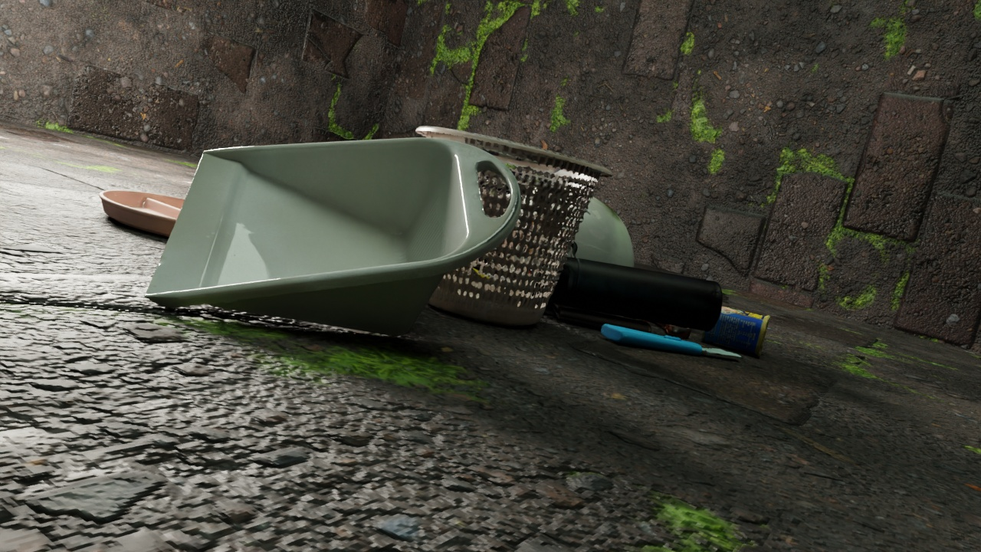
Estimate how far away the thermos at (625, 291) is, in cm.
92.0
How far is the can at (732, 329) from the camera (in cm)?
103.9
